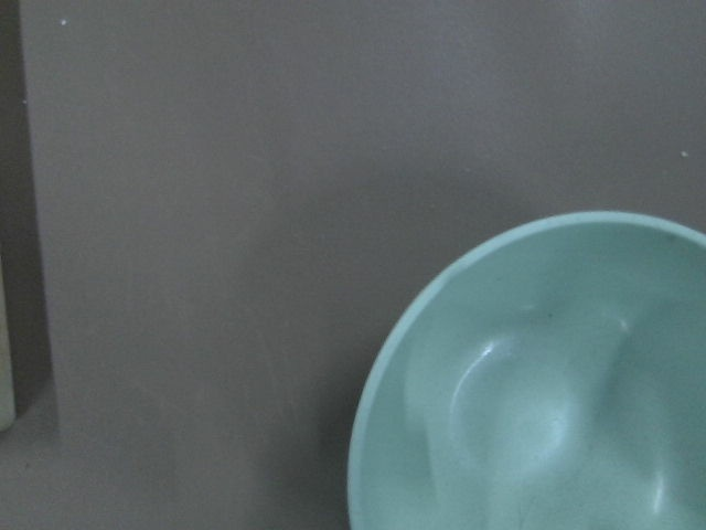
pixel [35, 146] depth from viewpoint: 18 cm.
pixel [471, 27] depth from viewpoint: 20 cm.
pixel [360, 147] depth from viewpoint: 19 cm.
pixel [114, 71] depth from viewpoint: 18 cm.
pixel [478, 483] depth from viewpoint: 17 cm.
pixel [104, 317] depth from viewpoint: 17 cm.
